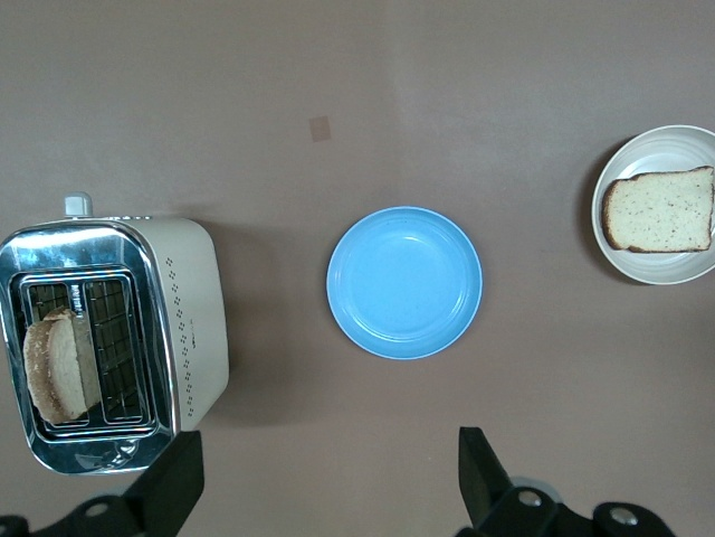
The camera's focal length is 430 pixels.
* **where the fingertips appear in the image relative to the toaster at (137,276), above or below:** Below.
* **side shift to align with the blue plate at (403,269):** 7 cm to the right.
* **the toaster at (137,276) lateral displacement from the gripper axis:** 20 cm to the left.
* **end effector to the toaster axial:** 24 cm.
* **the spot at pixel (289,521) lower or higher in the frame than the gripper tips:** Lower.
